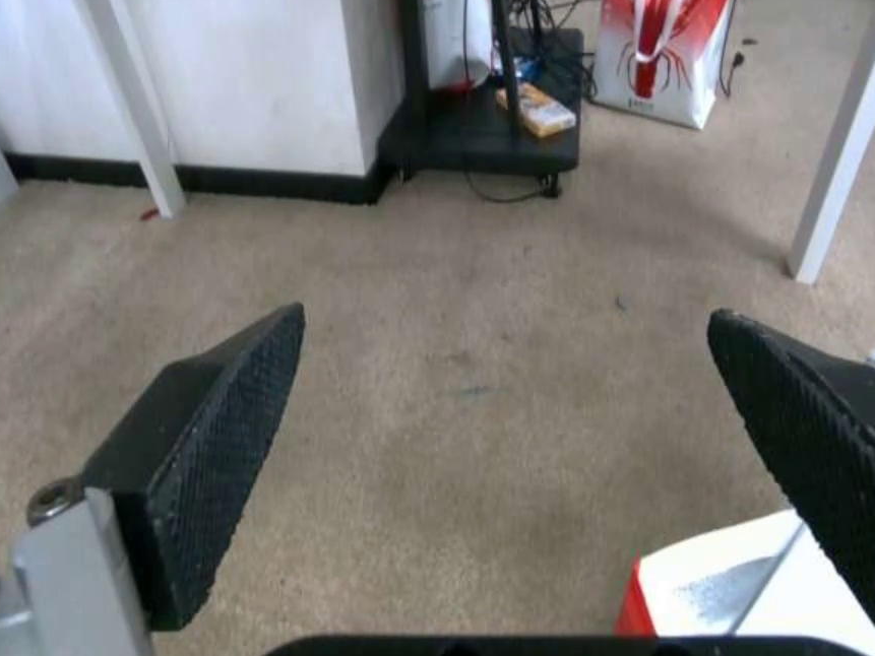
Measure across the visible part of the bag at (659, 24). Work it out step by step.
Actual size ≈ 27.3 cm
Opposite edges: (601, 14), (724, 35)
Apparent size = √((724 − 601)² + (35 − 14)²) = 125 px
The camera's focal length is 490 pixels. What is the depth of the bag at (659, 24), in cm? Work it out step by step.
Depth = focal length × actual size ÷ apparent size = 490 × 27.3 ÷ 125 = 107.0 cm
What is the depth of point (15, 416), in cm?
69.4
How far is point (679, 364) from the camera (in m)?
0.689
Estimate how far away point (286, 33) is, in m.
0.872
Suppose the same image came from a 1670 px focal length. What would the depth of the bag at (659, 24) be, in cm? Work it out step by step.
Depth = focal length × actual size ÷ apparent size = 1670 × 27.3 ÷ 125 = 364.7 cm
